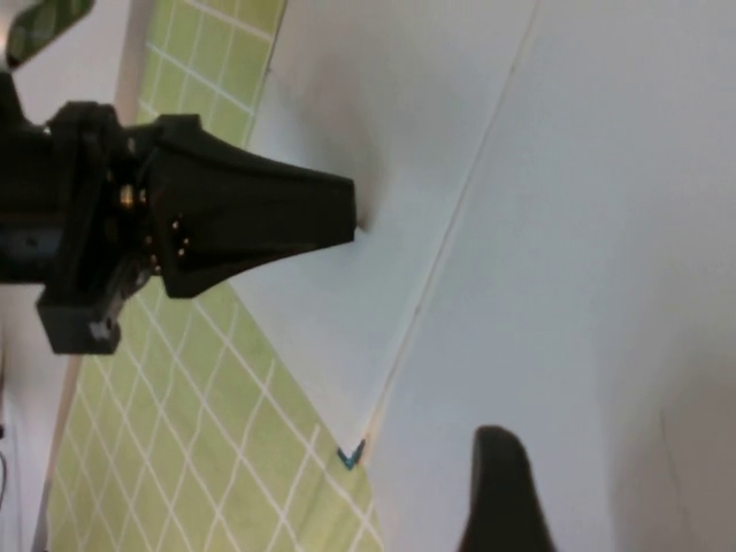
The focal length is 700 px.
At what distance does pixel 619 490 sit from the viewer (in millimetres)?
185

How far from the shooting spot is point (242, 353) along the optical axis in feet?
1.233

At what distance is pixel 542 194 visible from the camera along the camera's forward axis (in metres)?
0.210

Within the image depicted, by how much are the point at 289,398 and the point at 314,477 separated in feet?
0.135

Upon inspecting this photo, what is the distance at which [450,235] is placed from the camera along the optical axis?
9.56 inches

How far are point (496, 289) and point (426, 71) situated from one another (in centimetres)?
9.2

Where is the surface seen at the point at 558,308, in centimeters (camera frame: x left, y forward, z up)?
(-5.6, 20.2, -0.5)

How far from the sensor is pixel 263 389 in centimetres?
35.5

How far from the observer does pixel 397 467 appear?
26.2cm

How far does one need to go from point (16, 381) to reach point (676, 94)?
0.729 metres

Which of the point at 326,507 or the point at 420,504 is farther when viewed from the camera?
the point at 326,507

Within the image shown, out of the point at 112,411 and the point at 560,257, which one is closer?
the point at 560,257

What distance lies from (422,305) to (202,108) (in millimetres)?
249

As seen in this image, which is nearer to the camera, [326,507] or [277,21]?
[326,507]

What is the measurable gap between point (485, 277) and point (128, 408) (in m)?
0.348

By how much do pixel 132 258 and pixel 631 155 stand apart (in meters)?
0.165

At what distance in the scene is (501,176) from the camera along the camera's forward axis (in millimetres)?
224

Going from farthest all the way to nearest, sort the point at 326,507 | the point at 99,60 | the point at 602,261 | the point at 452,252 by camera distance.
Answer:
the point at 99,60
the point at 326,507
the point at 452,252
the point at 602,261

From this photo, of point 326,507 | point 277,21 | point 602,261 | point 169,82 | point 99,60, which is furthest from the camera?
point 99,60

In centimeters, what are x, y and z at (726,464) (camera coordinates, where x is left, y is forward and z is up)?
(-8.3, 16.2, -4.0)

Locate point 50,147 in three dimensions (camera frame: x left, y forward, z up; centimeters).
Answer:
(10.8, 24.1, 4.9)

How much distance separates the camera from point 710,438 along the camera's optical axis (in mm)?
165

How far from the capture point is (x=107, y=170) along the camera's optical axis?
241 millimetres
